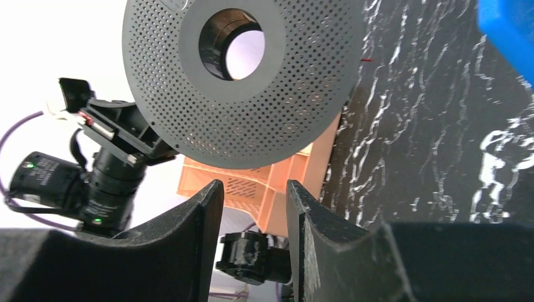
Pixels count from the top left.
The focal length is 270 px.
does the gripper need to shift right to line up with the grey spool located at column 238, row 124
No.
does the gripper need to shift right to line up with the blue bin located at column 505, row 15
Yes.
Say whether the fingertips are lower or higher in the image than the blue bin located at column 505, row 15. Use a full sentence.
In the image, the fingertips appear lower than the blue bin located at column 505, row 15.
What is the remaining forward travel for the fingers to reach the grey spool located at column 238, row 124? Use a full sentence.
The grey spool located at column 238, row 124 lies ahead of the gripper tips, along the gripper axis, by 0.075 m.
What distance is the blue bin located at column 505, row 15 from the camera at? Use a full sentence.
The depth at the blue bin located at column 505, row 15 is 0.141 m.
